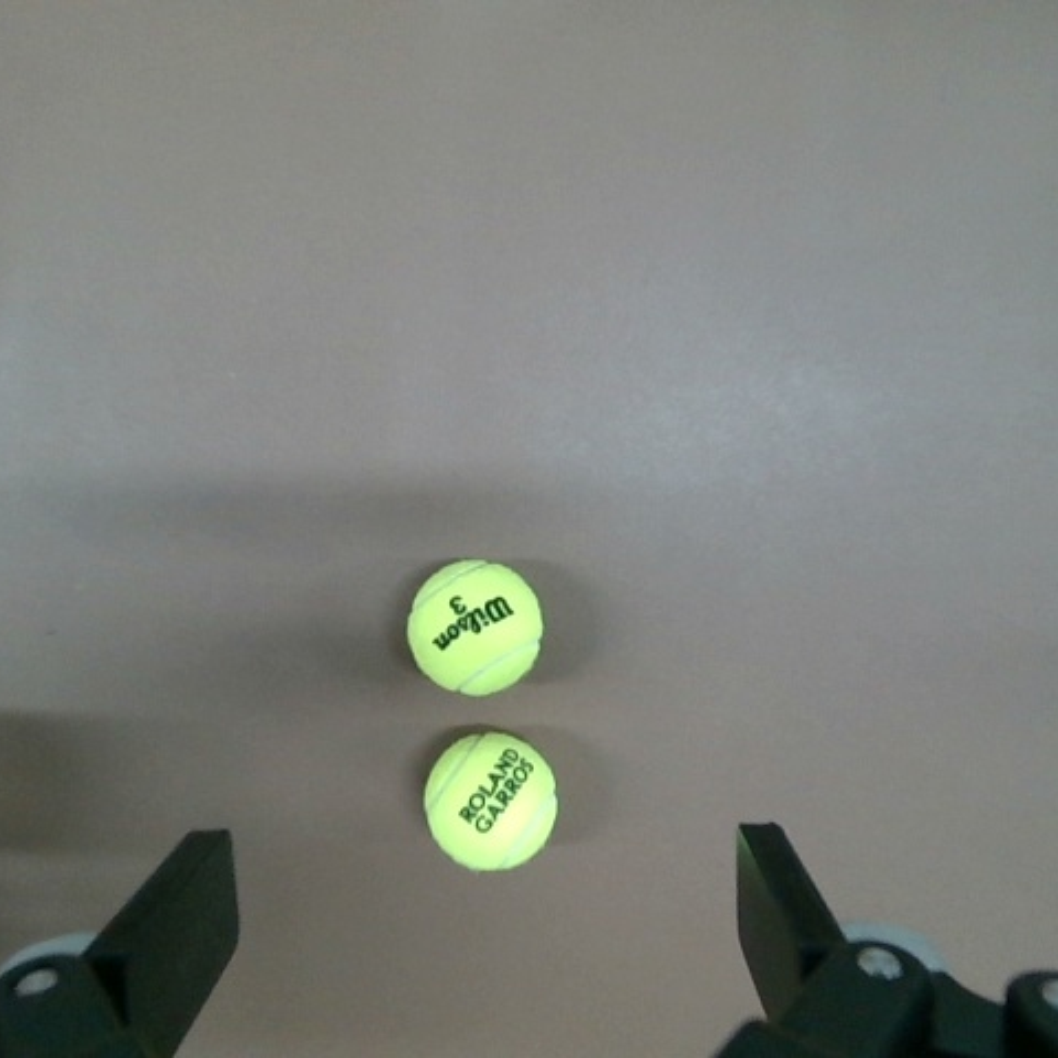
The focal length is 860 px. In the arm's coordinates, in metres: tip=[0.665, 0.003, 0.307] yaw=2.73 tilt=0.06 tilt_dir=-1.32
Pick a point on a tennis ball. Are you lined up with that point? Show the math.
Tennis ball: at (490, 792)
Where the gripper would land: (538, 614)
Error right in the image ≈ -0.025 m
Error up in the image ≈ -0.086 m
Image right, in the arm's axes = (cos(yaw), sin(yaw)) = (cos(2.73), sin(2.73)) = (-0.916, 0.400)
Image up, in the arm's axes = (-sin(yaw), cos(yaw)) = (-0.400, -0.916)
Move = error right × image right + error up × image up = -0.025 × (-0.916, 0.400) + (-0.086) × (-0.400, -0.916) = (0.057, 0.069) m
Target = tip + move = (0.665, 0.003) + (0.057, 0.069) = (0.722, 0.072) m
Distance to move = √(0.057² + 0.069²) = 0.089 m
Lined up (within 0.02 m)? 0.089 ≥ 0.02, so no
